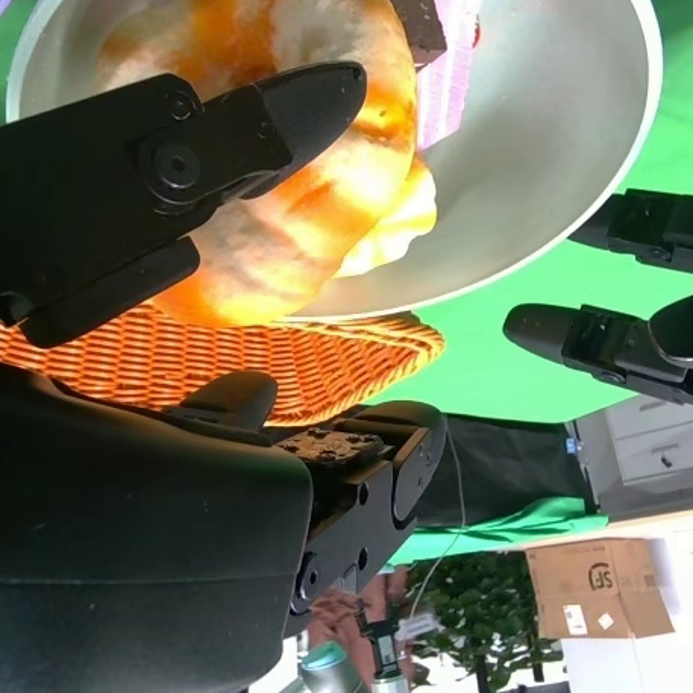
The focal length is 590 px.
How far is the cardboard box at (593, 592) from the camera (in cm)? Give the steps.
Real size ≈ 39.5 cm
Endpoints: (538, 600), (656, 583)
Size in the image = sqrt((656 - 538)^2 + (600 - 583)^2) = 119 px
Depth = focal length * real size / size in the image = 590 * 39.5 / 119 = 195.8 cm
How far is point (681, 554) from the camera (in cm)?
202.6
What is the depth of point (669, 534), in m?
1.911
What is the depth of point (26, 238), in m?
0.069
